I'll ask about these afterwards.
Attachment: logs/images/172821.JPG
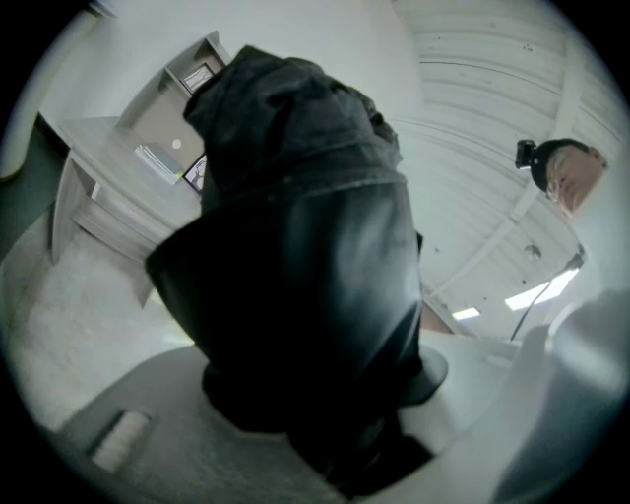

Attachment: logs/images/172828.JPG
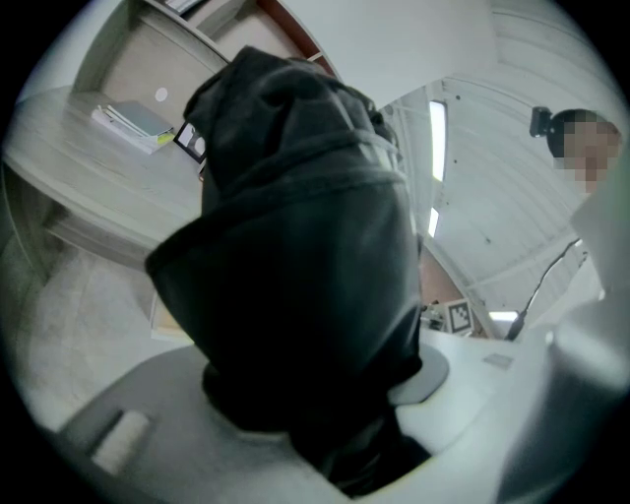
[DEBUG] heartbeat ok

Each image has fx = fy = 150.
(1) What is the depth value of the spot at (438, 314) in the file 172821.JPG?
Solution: ~3.40 m
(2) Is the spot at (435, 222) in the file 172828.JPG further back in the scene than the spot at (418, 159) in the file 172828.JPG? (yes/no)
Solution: yes
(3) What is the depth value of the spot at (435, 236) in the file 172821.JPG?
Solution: ~2.32 m
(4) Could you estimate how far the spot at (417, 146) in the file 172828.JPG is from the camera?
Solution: ~2.23 m
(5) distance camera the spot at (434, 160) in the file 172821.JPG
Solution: ~1.43 m
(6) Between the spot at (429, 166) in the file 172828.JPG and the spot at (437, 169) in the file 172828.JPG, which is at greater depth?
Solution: the spot at (429, 166) in the file 172828.JPG
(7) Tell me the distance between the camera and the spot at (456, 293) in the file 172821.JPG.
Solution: ~2.54 m
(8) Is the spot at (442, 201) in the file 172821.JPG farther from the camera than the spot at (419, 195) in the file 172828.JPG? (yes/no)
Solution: no
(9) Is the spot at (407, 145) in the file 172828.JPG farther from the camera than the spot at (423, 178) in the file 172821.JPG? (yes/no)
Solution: yes
